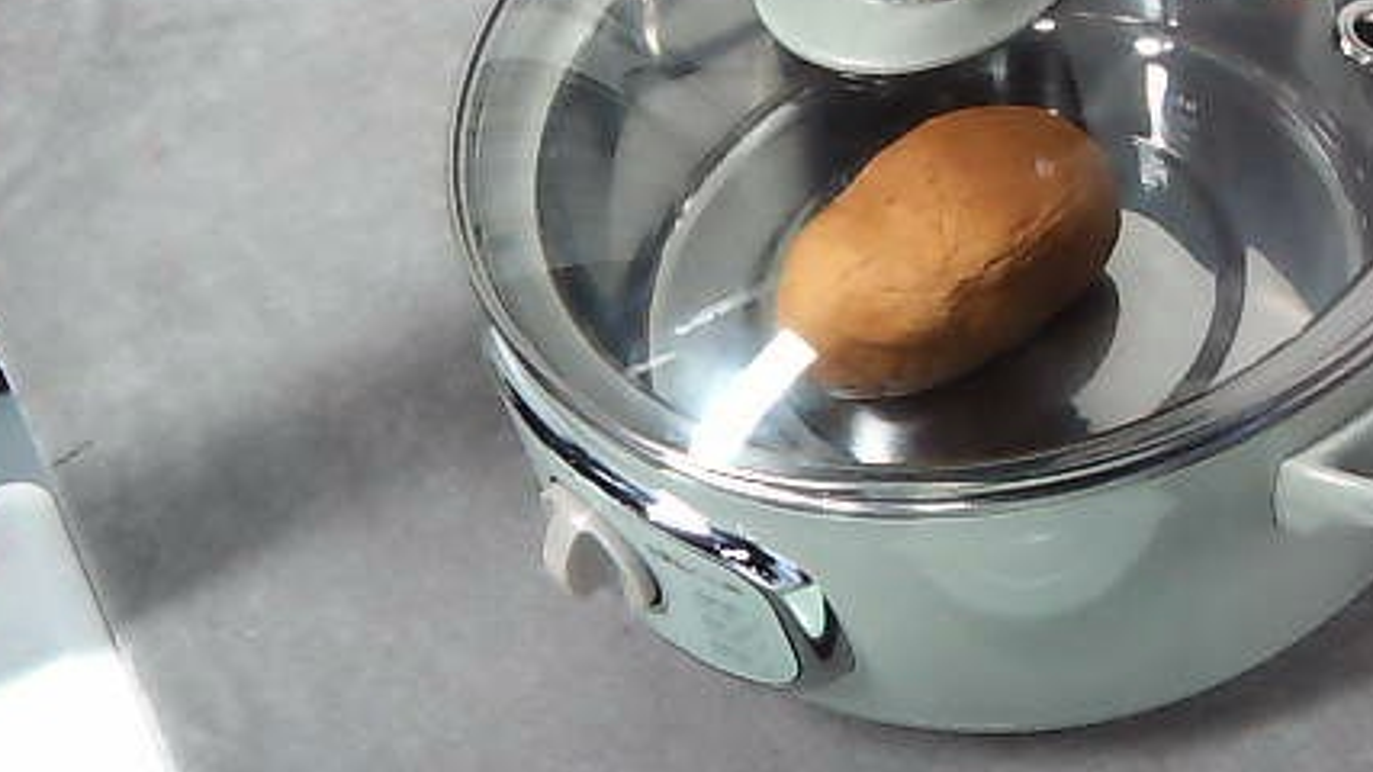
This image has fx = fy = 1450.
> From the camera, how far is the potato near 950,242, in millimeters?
353 millimeters
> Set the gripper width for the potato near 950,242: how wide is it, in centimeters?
8.4 centimeters
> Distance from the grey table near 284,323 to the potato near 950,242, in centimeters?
28.6 centimeters
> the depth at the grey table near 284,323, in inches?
21.8 inches
